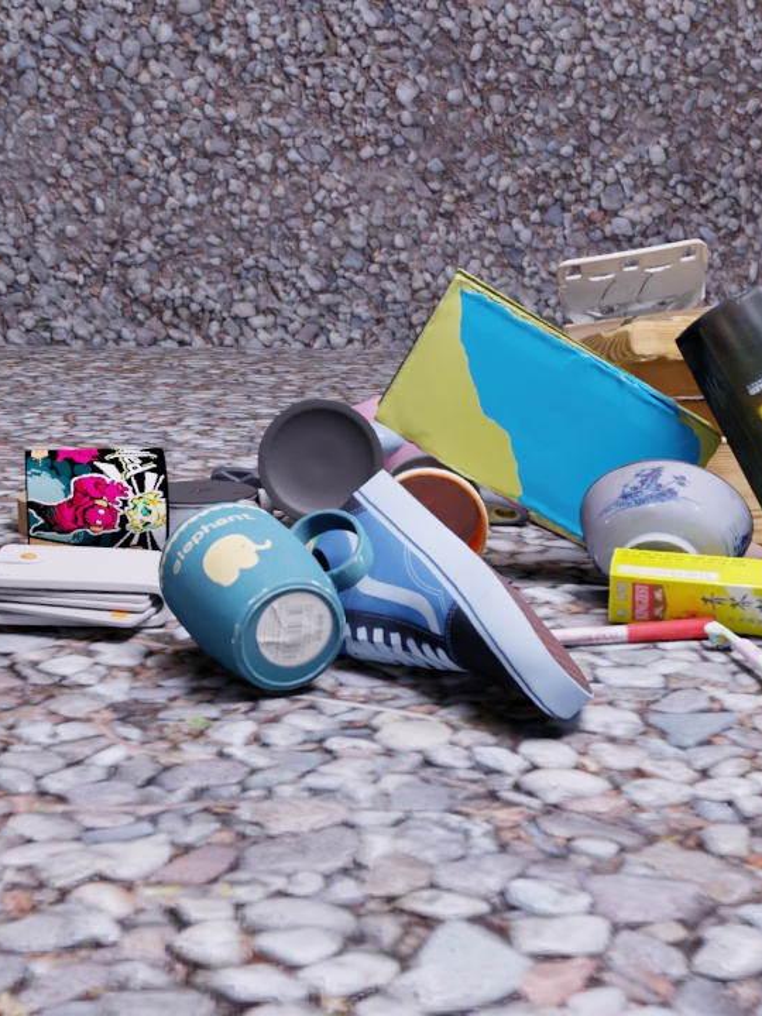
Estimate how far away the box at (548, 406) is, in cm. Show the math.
Opposite edges: (444, 294), (710, 459)
Physical size across the view ~ 22.2 cm
Apparent size = sqrt((710 - 444)**2 + (459 - 294)**2) = 313 px
Focal length ~ 1290 px
Distance = focal length * physical size / apparent size = 1290 * 22.2 / 313 = 91.5 cm
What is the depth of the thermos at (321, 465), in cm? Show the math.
Opposite edges: (258, 458), (384, 458)
Physical size across the view ~ 9.5 cm
Apparent size = 384 - 258 = 126 px
Distance = focal length * physical size / apparent size = 1290 * 9.5 / 126 = 97.3 cm
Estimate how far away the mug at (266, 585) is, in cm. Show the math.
Opposite edges: (159, 568), (369, 568)
Physical size across the view ~ 11.6 cm
Apparent size = 369 - 159 = 210 px
Distance = focal length * physical size / apparent size = 1290 * 11.6 / 210 = 71.3 cm
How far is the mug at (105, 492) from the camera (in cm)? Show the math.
Opposite edges: (24, 498), (168, 498)
Physical size across the view ~ 10.7 cm
Apparent size = 168 - 24 = 144 px
Distance = focal length * physical size / apparent size = 1290 * 10.7 / 144 = 95.9 cm
